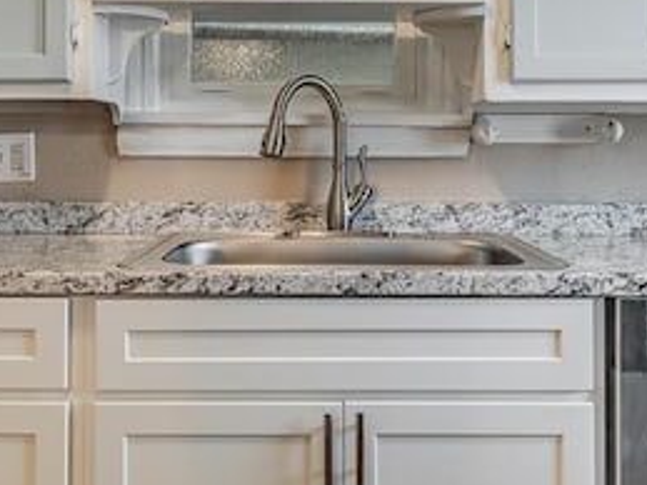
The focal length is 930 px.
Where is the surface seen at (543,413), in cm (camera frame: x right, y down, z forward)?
(37, 29, 160)

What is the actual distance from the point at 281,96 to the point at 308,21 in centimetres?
32

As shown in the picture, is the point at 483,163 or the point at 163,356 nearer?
the point at 163,356

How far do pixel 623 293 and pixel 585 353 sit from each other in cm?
12

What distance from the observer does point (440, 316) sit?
62.8 inches

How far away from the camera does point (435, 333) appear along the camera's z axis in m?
1.60

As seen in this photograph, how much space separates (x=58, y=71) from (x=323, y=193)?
673 mm

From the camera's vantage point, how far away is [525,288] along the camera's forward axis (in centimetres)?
157

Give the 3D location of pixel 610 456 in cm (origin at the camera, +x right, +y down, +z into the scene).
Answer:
(49, 36, 161)

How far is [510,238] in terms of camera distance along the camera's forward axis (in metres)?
2.09

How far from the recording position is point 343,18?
7.13 feet

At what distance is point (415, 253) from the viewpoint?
82.3 inches

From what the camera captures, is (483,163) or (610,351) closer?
(610,351)

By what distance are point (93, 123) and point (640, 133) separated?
1300 mm

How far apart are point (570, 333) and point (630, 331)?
101 millimetres

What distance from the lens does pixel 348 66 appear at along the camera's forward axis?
2215 millimetres

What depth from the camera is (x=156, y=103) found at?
2.20 m

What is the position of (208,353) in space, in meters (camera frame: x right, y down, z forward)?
(-0.20, 0.19, 1.62)

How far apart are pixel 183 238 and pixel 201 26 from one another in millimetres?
534

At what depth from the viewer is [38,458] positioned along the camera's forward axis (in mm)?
1639

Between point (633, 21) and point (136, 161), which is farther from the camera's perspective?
point (136, 161)
